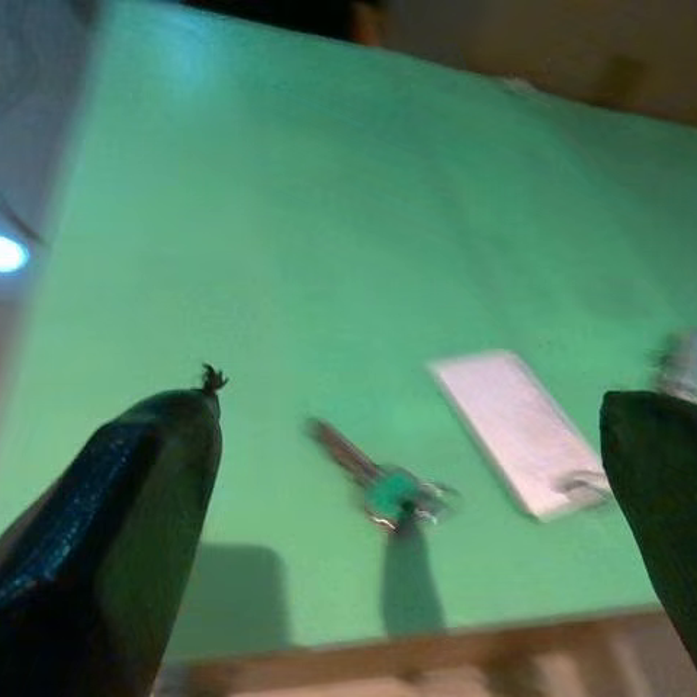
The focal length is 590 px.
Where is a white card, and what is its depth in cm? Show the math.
Pixel: (533, 443)
Edges: (474, 355), (578, 507)
Apparent size = √((578 − 474)² + (507 − 355)²) = 184 px
Actual size ≈ 8.0 cm
Distance from the camera = focal length × actual size / apparent size = 590 × 8.0 / 184 = 25.7 cm
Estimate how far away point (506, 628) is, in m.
0.20
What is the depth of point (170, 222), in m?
0.28
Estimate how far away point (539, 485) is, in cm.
23.4
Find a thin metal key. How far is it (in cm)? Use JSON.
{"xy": [398, 497], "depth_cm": 21.0}
